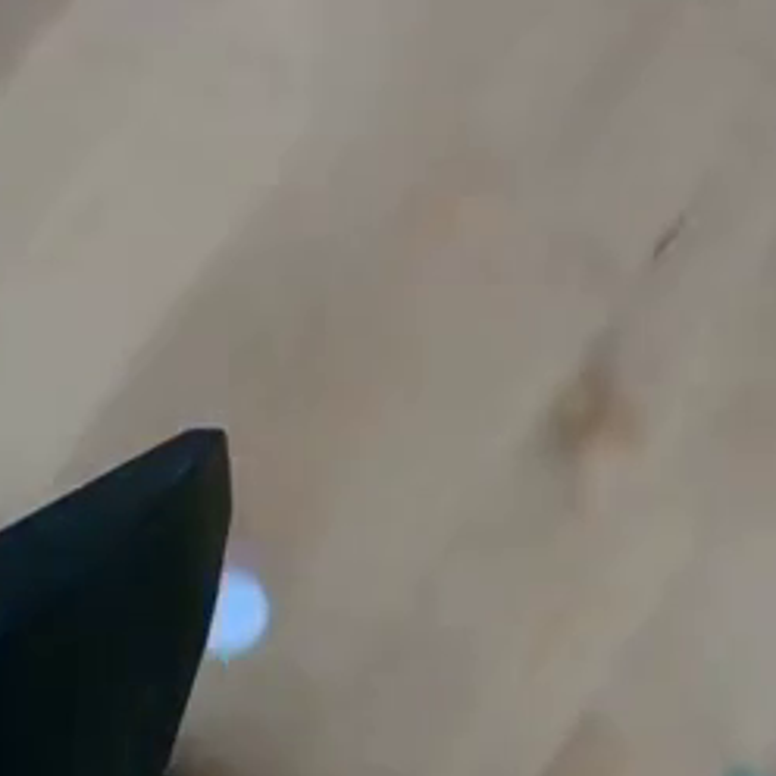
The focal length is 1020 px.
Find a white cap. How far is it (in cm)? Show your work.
Position in the image: (236, 643)
Edges: (233, 655), (249, 575)
Size in the image = sqrt((249 - 233)**2 + (655 - 575)**2) = 82 px
Physical size ~ 2.6 cm
Depth = focal length * physical size / size in the image = 1020 * 2.6 / 82 = 32.3 cm
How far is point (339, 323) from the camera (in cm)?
39.1
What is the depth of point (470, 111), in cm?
39.8
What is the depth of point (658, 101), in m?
0.418
